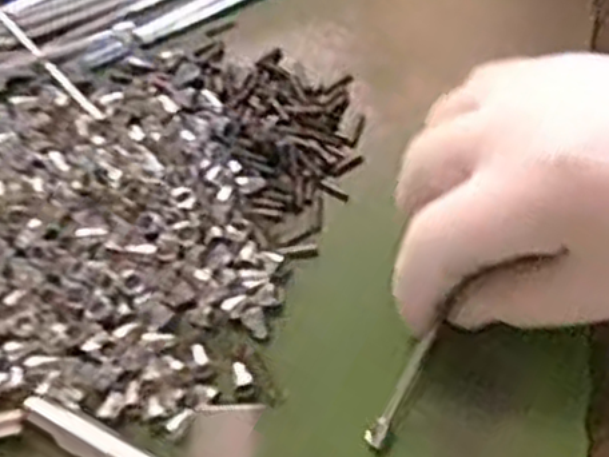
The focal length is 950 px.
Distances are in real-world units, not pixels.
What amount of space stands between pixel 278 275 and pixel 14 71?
0.431 ft

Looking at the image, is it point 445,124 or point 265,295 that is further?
point 265,295

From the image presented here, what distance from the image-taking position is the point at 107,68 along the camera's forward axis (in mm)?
367

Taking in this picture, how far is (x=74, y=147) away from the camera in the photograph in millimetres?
351

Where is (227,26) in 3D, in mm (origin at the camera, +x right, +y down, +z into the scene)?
(-30, -78, 368)

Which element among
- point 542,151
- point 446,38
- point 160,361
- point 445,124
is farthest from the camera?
point 446,38

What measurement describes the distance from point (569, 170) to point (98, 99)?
189mm

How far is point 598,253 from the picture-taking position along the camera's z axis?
0.850ft

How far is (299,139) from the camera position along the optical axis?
33.7 cm

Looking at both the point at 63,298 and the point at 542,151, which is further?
the point at 63,298

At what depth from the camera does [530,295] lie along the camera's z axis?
0.279m

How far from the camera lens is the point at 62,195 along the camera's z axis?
34.5 centimetres

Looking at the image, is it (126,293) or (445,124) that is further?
(126,293)

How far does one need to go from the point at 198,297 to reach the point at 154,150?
0.183ft

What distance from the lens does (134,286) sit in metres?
0.332

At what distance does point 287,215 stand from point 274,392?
0.060m

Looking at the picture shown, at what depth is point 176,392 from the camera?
31.9 cm

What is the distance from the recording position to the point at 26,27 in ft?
1.236

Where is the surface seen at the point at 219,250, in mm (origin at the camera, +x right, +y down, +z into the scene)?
(-28, 7, 332)

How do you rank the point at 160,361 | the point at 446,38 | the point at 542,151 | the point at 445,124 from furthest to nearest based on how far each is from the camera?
the point at 446,38, the point at 160,361, the point at 445,124, the point at 542,151

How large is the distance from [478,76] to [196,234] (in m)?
0.110

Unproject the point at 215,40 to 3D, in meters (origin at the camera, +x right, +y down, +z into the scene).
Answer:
(-0.034, -0.072, 0.364)

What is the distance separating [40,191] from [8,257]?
0.024m
